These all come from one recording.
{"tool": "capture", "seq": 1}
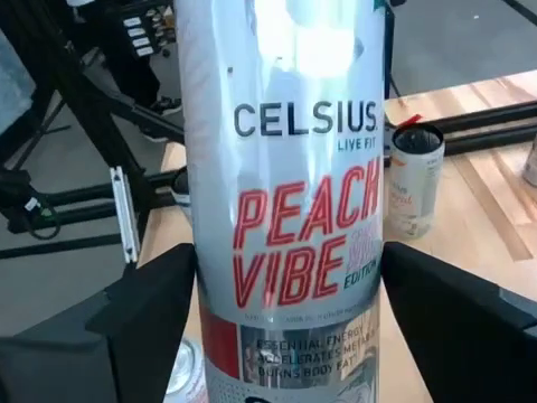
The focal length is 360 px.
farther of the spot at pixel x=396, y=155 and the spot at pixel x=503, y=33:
The spot at pixel x=503, y=33.
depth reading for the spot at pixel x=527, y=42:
87.8 in.
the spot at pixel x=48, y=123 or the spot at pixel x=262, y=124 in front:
The spot at pixel x=262, y=124.
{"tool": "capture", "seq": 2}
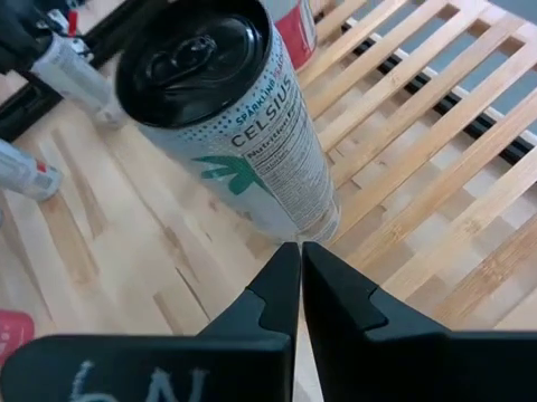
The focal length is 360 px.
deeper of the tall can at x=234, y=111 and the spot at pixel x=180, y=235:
The spot at pixel x=180, y=235.
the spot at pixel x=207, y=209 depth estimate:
18.4 in.
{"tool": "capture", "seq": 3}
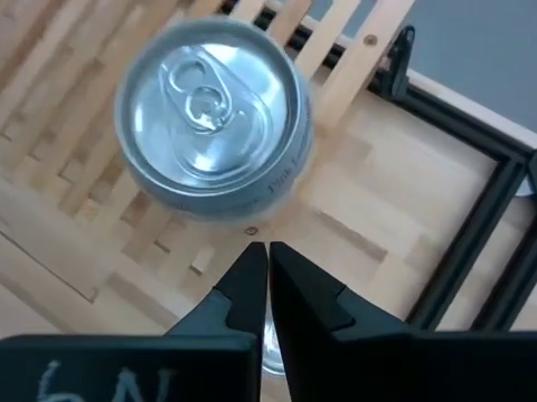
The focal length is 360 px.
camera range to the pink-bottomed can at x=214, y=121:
5.4 in.
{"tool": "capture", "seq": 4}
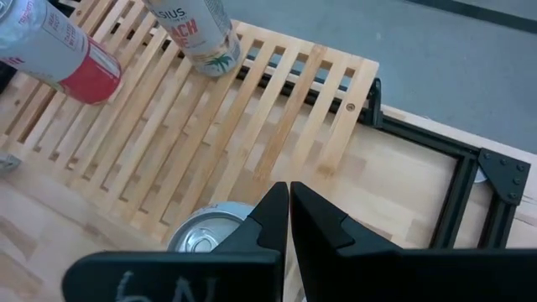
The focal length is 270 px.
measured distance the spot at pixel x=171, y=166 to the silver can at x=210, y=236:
6.7 in.
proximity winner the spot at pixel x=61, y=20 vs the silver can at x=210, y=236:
The silver can at x=210, y=236.
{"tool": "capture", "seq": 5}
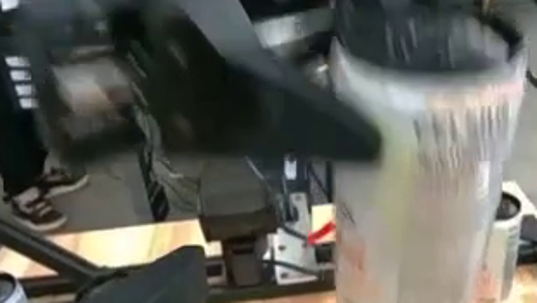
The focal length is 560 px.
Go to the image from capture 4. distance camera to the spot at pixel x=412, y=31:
53.7 in.
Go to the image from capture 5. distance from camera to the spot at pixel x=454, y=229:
6.8 in.
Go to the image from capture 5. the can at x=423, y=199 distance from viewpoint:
6.5 in.
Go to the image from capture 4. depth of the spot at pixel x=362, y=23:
55.9 in.
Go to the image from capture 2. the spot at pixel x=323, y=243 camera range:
9.2 in.
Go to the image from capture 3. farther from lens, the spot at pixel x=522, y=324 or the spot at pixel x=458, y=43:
The spot at pixel x=458, y=43.
